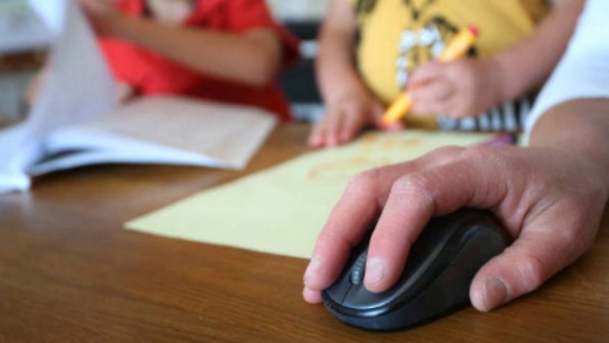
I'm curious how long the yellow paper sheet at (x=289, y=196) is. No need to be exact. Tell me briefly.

0.27 m, roughly.

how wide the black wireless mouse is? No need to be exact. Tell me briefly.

About 0.06 m, judging by the image.

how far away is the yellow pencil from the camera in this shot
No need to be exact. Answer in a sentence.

It's roughly 0.81 m from the lens.

